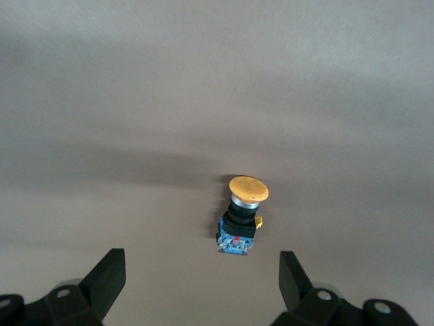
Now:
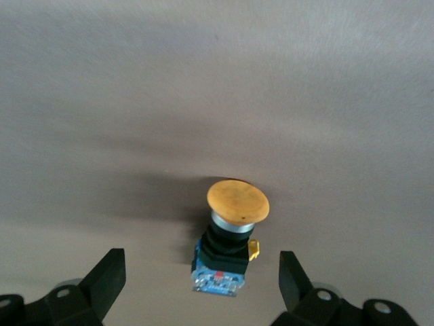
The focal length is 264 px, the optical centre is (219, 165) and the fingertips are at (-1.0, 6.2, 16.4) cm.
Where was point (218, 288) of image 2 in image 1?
[235, 249]
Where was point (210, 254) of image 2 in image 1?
[230, 224]
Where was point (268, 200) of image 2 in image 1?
[268, 188]
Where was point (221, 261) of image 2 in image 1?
[237, 229]
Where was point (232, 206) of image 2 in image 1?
[245, 191]
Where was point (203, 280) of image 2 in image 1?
[226, 244]
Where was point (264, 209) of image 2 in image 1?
[266, 193]
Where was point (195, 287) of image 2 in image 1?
[220, 249]
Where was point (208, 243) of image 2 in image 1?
[229, 217]
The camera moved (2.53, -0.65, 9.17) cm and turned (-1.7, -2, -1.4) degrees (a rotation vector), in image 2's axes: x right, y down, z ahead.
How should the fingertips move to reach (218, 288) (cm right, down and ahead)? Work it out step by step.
In image 1: (235, 249)
Lens distortion: small
With the camera's turn undone = (235, 249) rotated by (1.7, 2, 1.4) degrees = (242, 241)
Shift in y = 241 - 288 = -47 px
Pixels from centre = 241 - 165 = 76 px
Depth = (focal length * move down - pixels from centre * move ahead) / shift = (264 * (-0.65) - 76 * 9.17) / (-47) = (-171.6 - 696.92) / (-47) = -868.52 / (-47) = 18.5 cm
Right of the camera = (x - centre x) * depth / focal length = (218 - 219) * 18.5 / 264 = -0.1 cm
Down from the camera = (y - centre y) * depth / focal length = (288 - 165) * 18.5 / 264 = 8.6 cm
Offset = (right, down, depth) - fingertips = (-0.1, 8.6, 18.5) - (-1.0, 6.2, 16.4) = (0.9, 2.4, 2.1) cm
Would closing now pinch that exact spot? no
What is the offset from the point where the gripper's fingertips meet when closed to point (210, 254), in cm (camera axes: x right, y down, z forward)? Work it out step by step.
In image 1: (230, 224)
Lens distortion: small
With the camera's turn undone = (230, 224) rotated by (1.7, 2, 1.4) degrees = (238, 216)
Shift in y = 216 - 254 = -38 px
Pixels from centre = 216 - 165 = 51 px
Depth = (focal length * move down - pixels from centre * move ahead) / shift = (264 * (-0.65) - 51 * 9.17) / (-38) = (-171.6 - 467.67) / (-38) = -639.27 / (-38) = 16.8 cm
Right of the camera = (x - centre x) * depth / focal length = (210 - 219) * 16.8 / 264 = -0.6 cm
Down from the camera = (y - centre y) * depth / focal length = (254 - 165) * 16.8 / 264 = 5.7 cm
Offset = (right, down, depth) - fingertips = (-0.6, 5.7, 16.8) - (-1.0, 6.2, 16.4) = (0.4, -0.5, 0.4) cm
Would closing now pinch that exact spot? yes
